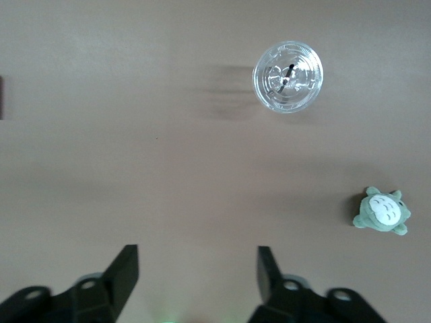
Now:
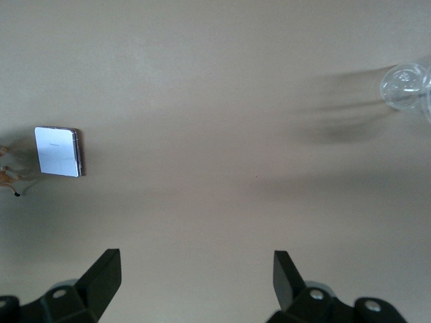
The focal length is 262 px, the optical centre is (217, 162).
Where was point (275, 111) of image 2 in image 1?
[175, 86]
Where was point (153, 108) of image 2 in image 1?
[74, 67]
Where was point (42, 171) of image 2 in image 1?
out of view
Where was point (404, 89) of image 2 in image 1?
[269, 85]
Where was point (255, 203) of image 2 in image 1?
[154, 161]
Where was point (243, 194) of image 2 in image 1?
[144, 153]
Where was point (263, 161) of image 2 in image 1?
[163, 127]
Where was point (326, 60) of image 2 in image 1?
[217, 53]
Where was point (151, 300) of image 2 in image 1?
[54, 244]
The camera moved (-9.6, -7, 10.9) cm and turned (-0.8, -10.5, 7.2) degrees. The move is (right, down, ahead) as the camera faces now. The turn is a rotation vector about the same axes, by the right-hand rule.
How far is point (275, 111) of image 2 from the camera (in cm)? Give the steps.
Same point in image 1: (175, 86)
Lens distortion: small
Without the rotation = (175, 86) rotated by (0.8, 10.5, -7.2) degrees = (214, 86)
Shift in x = 214 - 275 = -61 px
Pixels from centre = 214 - 217 = -3 px
Depth = (focal length * move right - pixels from centre * move ahead) / shift = (262 * (-9.6) - (-3) * 10.9) / (-61) = (-2515.2 - (-32.7)) / (-61) = -2482.5 / (-61) = 40.7 cm
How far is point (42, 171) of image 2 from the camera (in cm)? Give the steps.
Same point in image 1: out of view, so can't triangulate
Depth: about 47.2 cm
